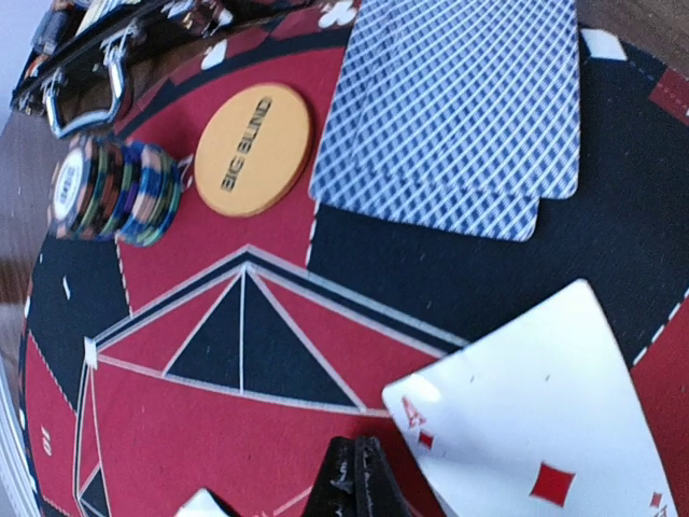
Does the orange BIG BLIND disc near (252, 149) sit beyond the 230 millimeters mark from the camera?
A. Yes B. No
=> B
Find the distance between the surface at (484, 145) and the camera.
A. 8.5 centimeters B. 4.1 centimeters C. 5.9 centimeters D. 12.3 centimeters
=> A
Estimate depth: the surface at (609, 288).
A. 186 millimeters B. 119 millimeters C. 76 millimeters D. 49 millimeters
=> C
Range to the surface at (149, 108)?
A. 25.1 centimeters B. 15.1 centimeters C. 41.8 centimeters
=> B
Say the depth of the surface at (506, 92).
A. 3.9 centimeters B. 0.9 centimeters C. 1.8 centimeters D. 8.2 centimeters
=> D
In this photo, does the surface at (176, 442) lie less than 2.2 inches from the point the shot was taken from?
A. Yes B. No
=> B
